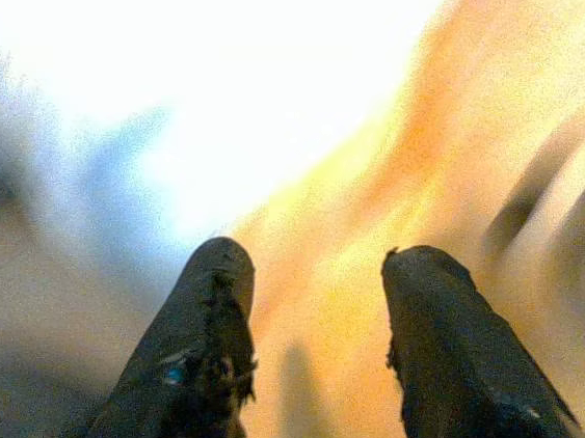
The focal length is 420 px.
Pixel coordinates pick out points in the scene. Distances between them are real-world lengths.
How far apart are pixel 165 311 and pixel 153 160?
189 mm

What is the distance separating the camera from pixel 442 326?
70 millimetres

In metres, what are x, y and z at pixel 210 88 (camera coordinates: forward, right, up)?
(0.251, -0.049, 0.077)

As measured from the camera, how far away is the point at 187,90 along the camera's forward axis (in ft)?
0.840

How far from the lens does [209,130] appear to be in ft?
0.773

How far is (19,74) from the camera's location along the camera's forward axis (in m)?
0.338

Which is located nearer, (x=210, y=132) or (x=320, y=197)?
(x=320, y=197)

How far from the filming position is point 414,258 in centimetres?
9.2

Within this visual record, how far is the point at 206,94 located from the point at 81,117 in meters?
0.097

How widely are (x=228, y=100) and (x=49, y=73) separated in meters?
0.171

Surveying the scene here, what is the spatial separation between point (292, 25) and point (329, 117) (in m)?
0.092

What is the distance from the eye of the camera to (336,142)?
201mm

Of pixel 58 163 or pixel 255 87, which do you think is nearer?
pixel 255 87

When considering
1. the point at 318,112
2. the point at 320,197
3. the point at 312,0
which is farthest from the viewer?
the point at 312,0

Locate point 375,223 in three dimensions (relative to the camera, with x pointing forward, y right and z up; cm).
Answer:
(16.0, 3.1, -0.2)

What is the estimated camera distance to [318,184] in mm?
184

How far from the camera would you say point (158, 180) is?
23.8 cm

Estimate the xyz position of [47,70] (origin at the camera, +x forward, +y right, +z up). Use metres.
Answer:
(0.319, -0.187, 0.114)

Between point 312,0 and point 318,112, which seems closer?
point 318,112

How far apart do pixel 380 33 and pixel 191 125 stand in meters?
0.120

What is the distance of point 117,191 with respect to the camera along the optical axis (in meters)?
0.251

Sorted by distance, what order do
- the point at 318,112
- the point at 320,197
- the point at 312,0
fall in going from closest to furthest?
the point at 320,197, the point at 318,112, the point at 312,0

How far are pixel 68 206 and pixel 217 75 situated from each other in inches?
5.44
